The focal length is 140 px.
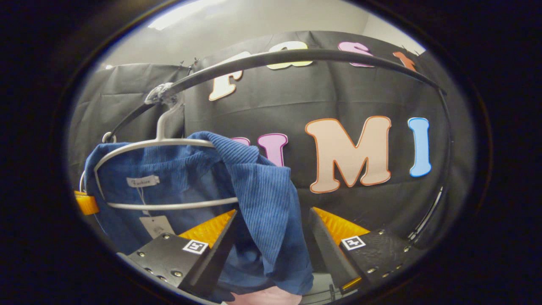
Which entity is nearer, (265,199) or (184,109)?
(265,199)

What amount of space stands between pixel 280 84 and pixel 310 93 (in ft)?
0.47

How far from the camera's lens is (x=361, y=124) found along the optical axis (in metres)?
0.42

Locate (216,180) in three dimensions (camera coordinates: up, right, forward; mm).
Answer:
(-36, -73, 163)

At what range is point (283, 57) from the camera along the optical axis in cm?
10.3

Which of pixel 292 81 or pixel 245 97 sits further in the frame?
pixel 245 97

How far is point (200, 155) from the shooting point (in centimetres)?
15.1

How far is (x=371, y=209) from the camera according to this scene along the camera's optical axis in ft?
1.40

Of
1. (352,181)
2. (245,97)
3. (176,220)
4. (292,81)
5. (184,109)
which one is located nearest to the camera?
(176,220)

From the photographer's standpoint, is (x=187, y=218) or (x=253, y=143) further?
(x=253, y=143)

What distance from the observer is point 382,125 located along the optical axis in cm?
38.5

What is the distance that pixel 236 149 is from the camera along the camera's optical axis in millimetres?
150

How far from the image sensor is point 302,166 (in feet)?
1.68

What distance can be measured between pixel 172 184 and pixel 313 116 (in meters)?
0.50

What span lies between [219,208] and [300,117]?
1.512 feet

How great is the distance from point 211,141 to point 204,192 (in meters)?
0.07

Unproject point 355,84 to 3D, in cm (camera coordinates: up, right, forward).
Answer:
(34.1, 35.4, 41.4)

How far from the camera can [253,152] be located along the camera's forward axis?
159mm

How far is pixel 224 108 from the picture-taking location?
24.28 inches

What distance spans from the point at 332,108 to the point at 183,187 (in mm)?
532

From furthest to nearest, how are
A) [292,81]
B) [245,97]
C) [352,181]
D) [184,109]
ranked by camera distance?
[184,109]
[245,97]
[292,81]
[352,181]

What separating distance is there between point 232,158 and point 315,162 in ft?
1.33

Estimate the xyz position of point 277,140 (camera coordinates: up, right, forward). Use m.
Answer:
(0.071, 0.023, 0.528)
